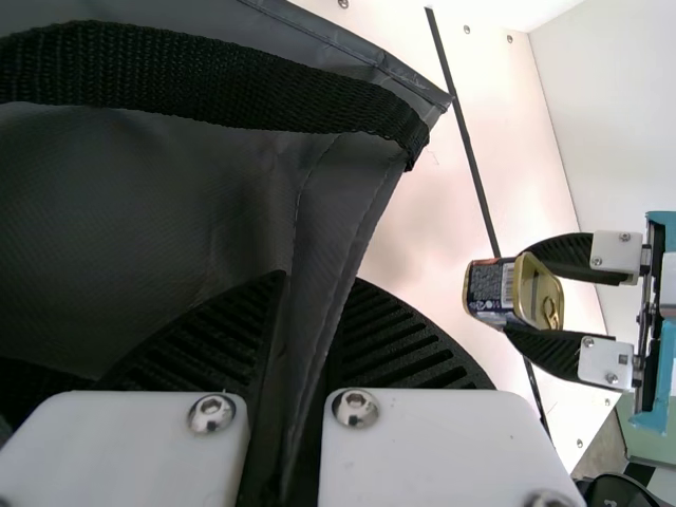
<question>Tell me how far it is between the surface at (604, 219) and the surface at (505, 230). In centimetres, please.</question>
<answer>About 26.2cm.</answer>
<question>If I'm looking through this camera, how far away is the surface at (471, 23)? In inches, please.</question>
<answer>Estimated at 24.2in.</answer>
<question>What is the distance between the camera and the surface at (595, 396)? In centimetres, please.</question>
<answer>It's 68.8cm away.</answer>
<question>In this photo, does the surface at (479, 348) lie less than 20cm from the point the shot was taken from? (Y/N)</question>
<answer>N</answer>
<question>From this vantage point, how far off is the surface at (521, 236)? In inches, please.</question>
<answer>Roughly 24.1in.</answer>
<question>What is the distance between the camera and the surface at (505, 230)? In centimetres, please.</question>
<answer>That's 58.8cm.</answer>
